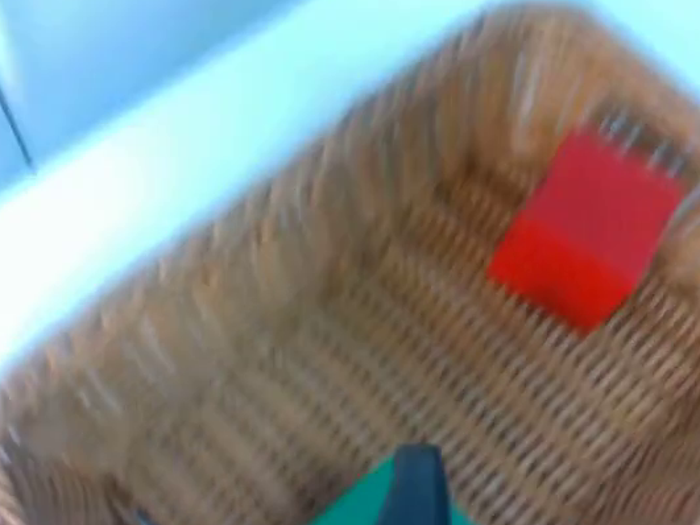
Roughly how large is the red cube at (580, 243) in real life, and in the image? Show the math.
Actual span ≈ 6.8 cm
Endpoints: (544, 306), (632, 154)
Apparent span = sqrt((632 - 544)^2 + (306 - 154)^2) = 176 px
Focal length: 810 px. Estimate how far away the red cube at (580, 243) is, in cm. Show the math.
Distance from the camera = focal length * actual span / apparent span = 810 * 6.8 / 176 = 31.3 cm
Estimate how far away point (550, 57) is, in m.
0.339
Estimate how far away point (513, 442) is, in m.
0.319
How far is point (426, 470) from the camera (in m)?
0.104
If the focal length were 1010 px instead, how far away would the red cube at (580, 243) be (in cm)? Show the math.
Distance from the camera = focal length * actual span / apparent span = 1010 * 6.8 / 176 = 39.0 cm
